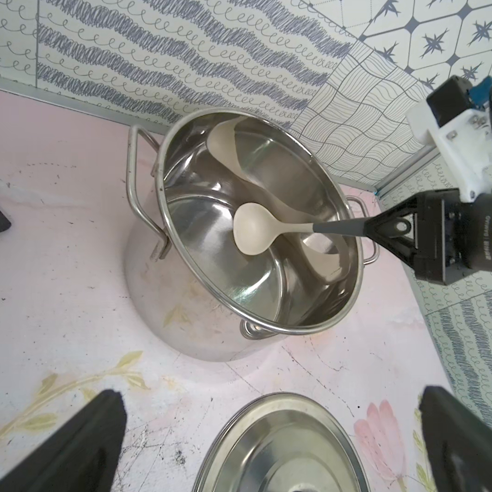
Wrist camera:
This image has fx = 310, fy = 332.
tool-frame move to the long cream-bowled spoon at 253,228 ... Left by 2.9 cm / down by 13.6 cm / forward by 38.6 cm
